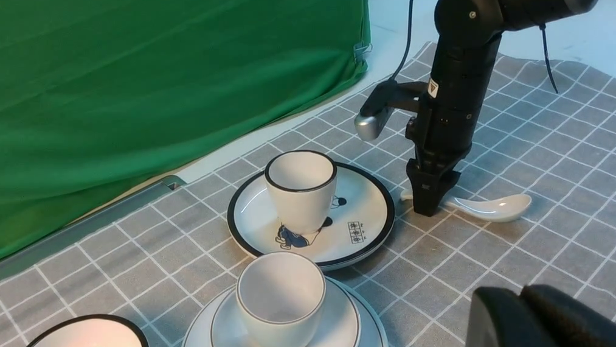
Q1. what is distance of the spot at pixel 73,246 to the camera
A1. The depth is 24.2 inches.

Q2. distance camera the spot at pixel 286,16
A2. The spot at pixel 286,16 sits about 30.5 inches away.

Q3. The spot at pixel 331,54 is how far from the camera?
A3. 34.1 inches, roughly.

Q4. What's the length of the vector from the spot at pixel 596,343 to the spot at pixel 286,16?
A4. ~28.8 inches

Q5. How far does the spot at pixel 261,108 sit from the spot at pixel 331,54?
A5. Roughly 6.0 inches.

